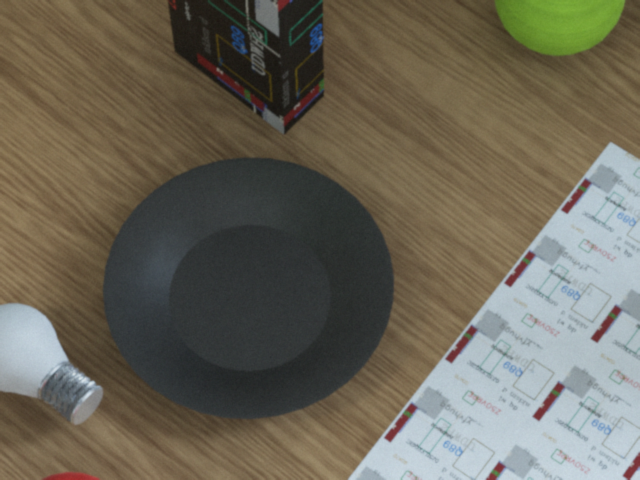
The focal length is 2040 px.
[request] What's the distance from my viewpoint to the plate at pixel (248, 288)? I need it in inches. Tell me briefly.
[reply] The plate at pixel (248, 288) sits 46.0 inches from the camera.
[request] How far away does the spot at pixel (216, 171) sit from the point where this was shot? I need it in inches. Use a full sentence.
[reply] The spot at pixel (216, 171) appears at a camera distance of 46.7 inches.
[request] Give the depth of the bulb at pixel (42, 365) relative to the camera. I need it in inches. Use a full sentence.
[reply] The picture puts the bulb at pixel (42, 365) at a depth of 43.6 inches.
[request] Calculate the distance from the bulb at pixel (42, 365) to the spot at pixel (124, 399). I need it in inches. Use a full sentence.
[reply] The segment joining the bulb at pixel (42, 365) and the spot at pixel (124, 399) has a length of 2.2 inches.
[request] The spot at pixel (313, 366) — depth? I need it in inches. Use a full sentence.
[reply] Measured from the camera, the spot at pixel (313, 366) is 44.8 inches away.
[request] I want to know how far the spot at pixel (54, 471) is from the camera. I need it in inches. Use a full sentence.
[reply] Seen from the camera, the spot at pixel (54, 471) lies at a depth of 44.2 inches.
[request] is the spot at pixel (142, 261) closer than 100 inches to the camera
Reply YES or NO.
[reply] YES.
